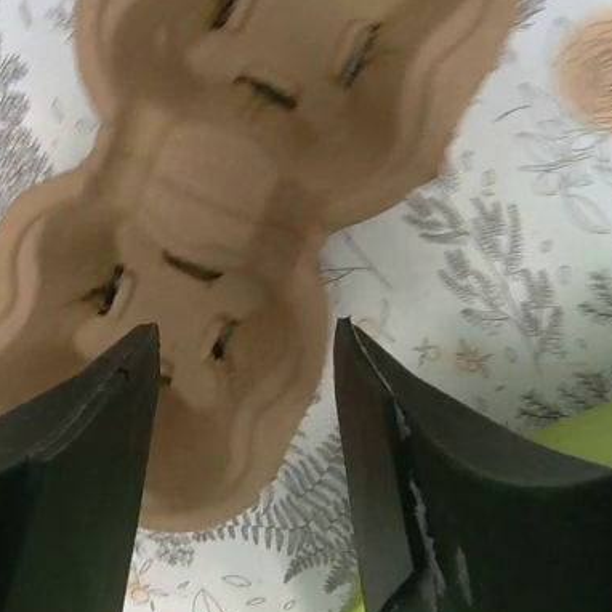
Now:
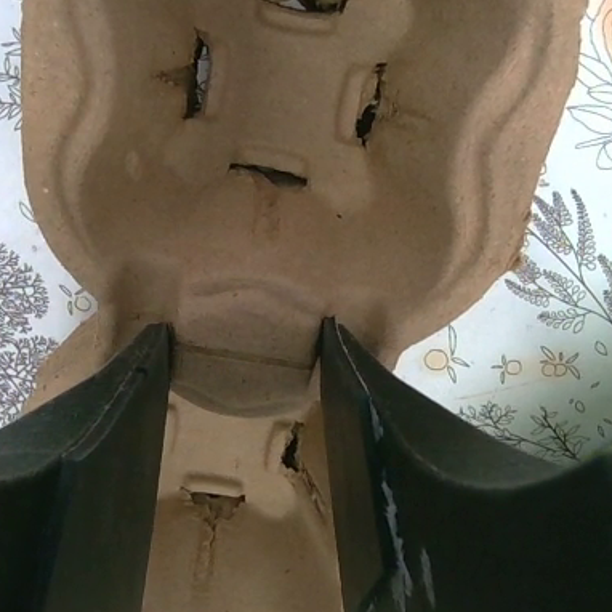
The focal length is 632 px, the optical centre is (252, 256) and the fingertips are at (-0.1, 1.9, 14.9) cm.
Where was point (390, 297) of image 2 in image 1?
[335, 187]
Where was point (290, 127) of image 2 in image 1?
[293, 56]
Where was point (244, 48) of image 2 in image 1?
out of view
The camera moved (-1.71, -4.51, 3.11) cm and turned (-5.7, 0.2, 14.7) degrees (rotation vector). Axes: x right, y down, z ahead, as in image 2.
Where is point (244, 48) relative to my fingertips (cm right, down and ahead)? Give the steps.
In image 1: out of view, so can't triangulate
Depth ≈ 16.1 cm
Right of the camera = (x - centre x) · depth / focal length = (244 - 252) · 16.1 / 632 = -0.2 cm
Down from the camera = (y - centre y) · depth / focal length = (48 - 256) · 16.1 / 632 = -5.3 cm
From the fingertips = (right, down, depth) - fingertips = (-0.2, -5.3, 16.1) - (-0.1, 1.9, 14.9) = (-0.1, -7.2, 1.2) cm
Between the fingers? no
